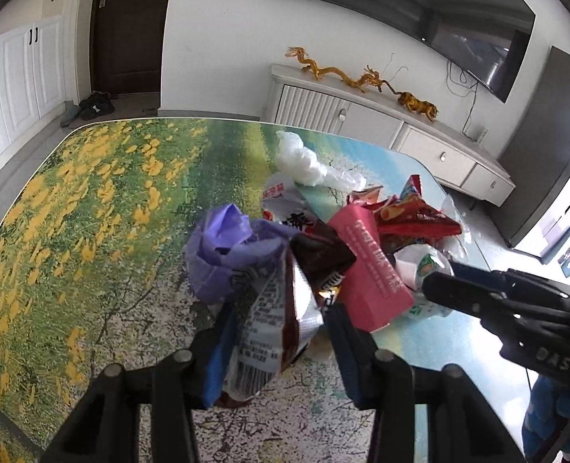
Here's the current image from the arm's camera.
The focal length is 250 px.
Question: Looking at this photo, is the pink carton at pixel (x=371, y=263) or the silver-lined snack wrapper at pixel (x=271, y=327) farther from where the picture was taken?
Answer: the pink carton

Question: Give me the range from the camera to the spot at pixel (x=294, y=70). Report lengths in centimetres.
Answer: approx. 95.0 cm

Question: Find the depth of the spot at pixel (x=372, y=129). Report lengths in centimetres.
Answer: approx. 101.1 cm

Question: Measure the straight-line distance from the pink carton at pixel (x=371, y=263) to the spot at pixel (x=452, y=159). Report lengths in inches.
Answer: approx. 55.3 in

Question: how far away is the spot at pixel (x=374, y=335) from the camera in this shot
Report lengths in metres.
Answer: approx. 0.148 m

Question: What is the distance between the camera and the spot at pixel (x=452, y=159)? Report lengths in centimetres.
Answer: approx. 110.9 cm

